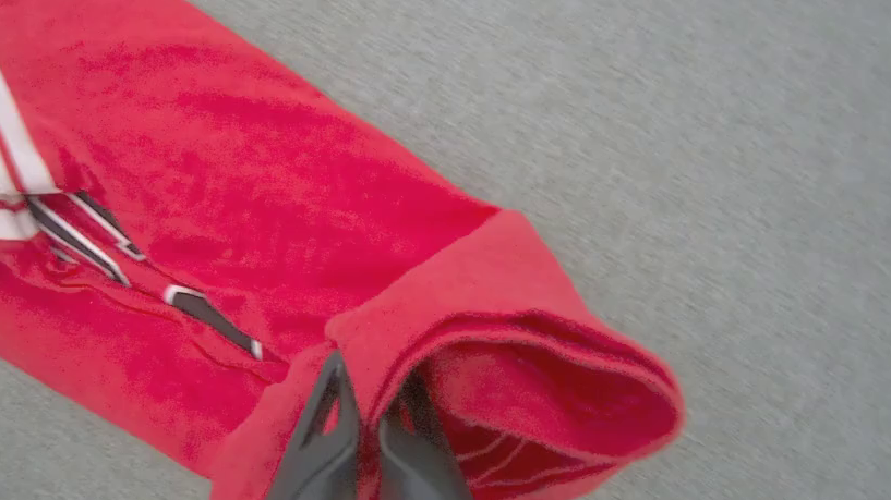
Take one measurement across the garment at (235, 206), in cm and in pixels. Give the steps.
Actual size ~ 15.2 cm
Opposite edges: (110, 420), (308, 84)
Size in the image = sqrt((308 - 110)**2 + (420 - 84)**2) = 390 px
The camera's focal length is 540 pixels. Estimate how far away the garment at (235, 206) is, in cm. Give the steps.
Distance = focal length * actual size / size in the image = 540 * 15.2 / 390 = 21.0 cm
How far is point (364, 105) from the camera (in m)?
0.218
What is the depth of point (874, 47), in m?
0.232
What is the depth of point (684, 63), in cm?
22.4
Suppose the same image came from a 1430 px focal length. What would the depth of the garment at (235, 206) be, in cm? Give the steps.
Distance = focal length * actual size / size in the image = 1430 * 15.2 / 390 = 55.7 cm
